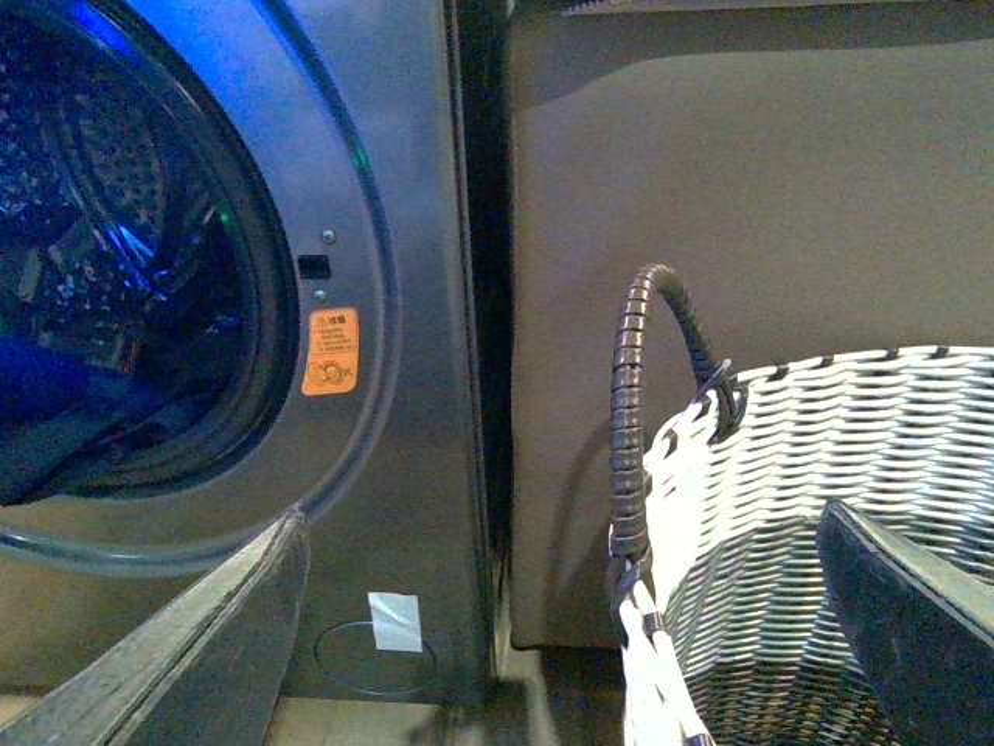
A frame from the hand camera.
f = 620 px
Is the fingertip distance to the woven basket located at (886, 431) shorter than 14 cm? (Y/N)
N

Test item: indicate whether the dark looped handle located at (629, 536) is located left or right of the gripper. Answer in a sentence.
The dark looped handle located at (629, 536) lies to the gripper's right.

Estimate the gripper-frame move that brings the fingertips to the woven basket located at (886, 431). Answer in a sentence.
Measured from the fingertips in the tool frame, the woven basket located at (886, 431) lies 224 mm to the right, 141 mm down and 228 mm forward.

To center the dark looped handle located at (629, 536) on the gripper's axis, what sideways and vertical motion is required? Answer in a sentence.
Aligning the claw with the dark looped handle located at (629, 536) in the end effector's frame takes 34 mm to the right and 73 mm down.

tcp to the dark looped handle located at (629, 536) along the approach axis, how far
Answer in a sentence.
The approach depth from the fingertips to the dark looped handle located at (629, 536) is about 71 mm.

